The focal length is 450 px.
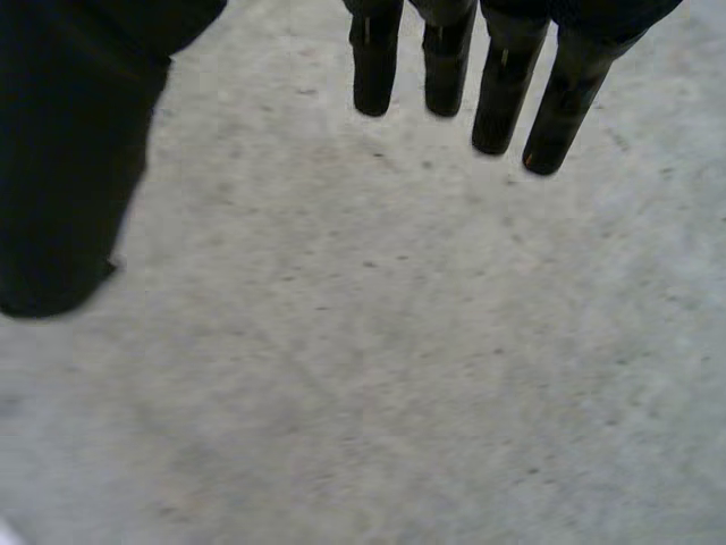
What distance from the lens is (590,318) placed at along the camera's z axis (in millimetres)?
539

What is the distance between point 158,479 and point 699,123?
0.834 m

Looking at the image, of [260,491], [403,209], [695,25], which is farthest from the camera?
[695,25]

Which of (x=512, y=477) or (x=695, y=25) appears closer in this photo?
(x=512, y=477)

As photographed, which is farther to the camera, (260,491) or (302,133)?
(302,133)

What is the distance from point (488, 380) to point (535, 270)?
0.491 feet

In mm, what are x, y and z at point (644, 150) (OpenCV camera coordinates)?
(395, -164, 613)

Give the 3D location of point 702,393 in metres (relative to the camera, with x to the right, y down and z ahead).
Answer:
(0.409, 0.148, 0.526)

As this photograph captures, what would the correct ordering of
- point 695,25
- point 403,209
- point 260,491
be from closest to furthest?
point 260,491 → point 403,209 → point 695,25

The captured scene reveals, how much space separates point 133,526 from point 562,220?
0.593 m

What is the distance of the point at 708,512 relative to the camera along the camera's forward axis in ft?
1.607

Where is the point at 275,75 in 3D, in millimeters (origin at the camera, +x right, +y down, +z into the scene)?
(-111, -256, 590)

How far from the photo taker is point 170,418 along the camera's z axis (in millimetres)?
467

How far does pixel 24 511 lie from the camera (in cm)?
43.3

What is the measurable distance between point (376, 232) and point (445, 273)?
0.317 feet

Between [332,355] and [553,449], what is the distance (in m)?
0.265

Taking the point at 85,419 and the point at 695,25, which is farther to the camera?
the point at 695,25

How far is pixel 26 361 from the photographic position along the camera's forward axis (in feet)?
1.539

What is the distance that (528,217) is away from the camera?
0.568 meters

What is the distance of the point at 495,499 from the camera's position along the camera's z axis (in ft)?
1.554

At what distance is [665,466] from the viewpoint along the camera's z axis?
50.0 centimetres

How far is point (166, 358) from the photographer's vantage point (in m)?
0.483

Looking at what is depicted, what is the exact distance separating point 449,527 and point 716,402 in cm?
35.3
